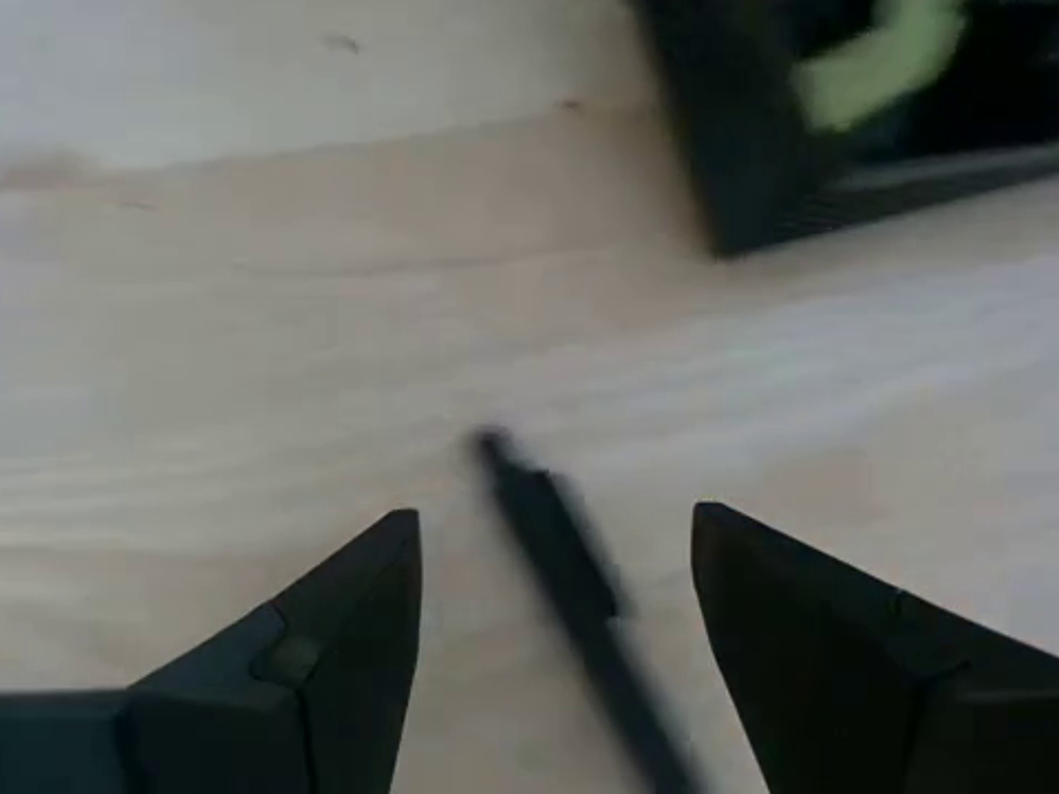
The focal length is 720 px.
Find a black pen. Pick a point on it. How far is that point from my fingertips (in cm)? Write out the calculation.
Where the fingertips would meet: at (550, 529), depth: about 11.0 cm
Black pen: at (572, 592), depth: about 12.6 cm
Forward = object depth - fingertip depth = 12.6 - 11.0 = 1.6 cm
Right of the fingertips: about 0.5 cm
Down from the fingertips: about 1.4 cm
Total distance = sqrt(forward^2 + right^2 + down^2) = sqrt(1.6^2 + 0.5^2 + 1.4^2) = 2.2 cm
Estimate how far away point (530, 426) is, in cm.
13.4
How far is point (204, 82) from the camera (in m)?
0.133
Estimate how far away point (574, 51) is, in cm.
14.6
